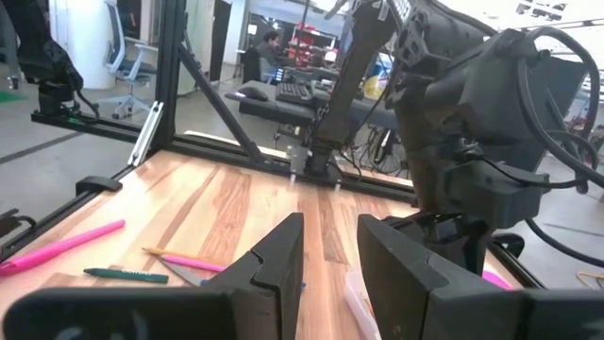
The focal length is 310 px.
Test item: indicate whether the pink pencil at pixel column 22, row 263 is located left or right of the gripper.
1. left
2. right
1
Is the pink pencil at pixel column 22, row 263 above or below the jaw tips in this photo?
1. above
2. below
2
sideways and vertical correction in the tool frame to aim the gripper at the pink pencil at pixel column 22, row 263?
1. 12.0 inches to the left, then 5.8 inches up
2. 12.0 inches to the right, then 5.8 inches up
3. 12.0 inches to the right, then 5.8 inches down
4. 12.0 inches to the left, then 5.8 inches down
4
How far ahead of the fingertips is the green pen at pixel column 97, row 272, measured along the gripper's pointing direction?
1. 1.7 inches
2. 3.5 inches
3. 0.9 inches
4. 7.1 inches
4
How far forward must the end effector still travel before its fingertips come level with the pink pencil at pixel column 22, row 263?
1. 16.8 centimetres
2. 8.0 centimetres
1
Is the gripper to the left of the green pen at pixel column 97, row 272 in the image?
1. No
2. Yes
1
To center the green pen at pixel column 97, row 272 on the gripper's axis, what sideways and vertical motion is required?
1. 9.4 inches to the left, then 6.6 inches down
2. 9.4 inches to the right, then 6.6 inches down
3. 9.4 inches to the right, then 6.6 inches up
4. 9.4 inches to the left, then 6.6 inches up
1
